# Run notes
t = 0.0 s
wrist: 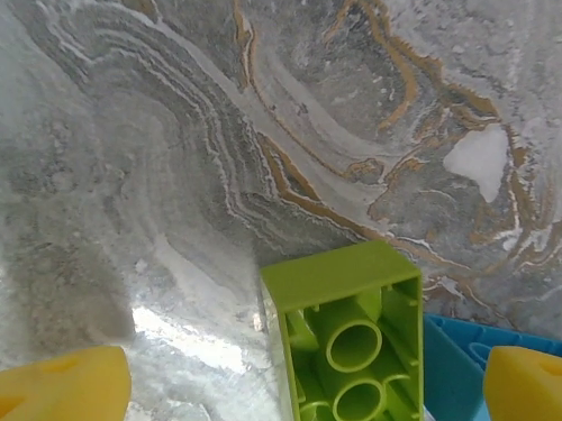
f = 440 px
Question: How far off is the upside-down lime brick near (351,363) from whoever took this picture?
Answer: 9.7 centimetres

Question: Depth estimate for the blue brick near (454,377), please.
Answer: 10.7 centimetres

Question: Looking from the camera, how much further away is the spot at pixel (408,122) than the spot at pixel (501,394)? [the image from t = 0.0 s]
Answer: 2.1 centimetres

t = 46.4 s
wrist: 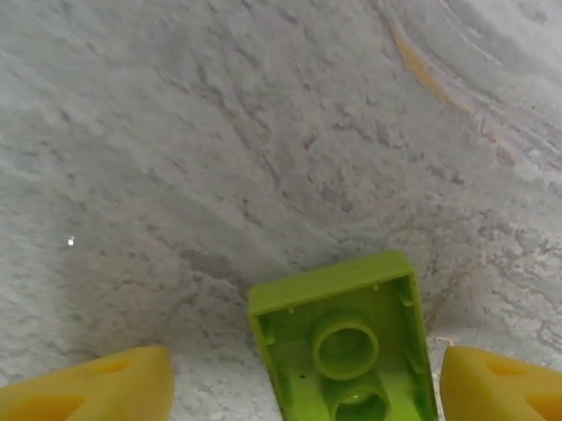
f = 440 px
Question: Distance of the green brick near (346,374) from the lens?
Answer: 8.4 centimetres

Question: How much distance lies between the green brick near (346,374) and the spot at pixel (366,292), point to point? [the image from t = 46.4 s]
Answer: 1.6 centimetres

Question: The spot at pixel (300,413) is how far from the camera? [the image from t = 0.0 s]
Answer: 10.3 centimetres

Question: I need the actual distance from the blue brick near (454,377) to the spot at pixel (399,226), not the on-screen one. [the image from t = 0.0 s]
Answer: 4.0 centimetres

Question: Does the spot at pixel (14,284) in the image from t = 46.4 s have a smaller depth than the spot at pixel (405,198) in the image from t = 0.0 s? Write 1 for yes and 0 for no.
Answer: 1

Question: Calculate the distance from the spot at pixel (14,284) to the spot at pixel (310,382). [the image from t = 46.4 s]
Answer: 6.3 centimetres

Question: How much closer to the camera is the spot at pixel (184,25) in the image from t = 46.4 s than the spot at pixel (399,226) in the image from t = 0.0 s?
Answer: 3.7 centimetres

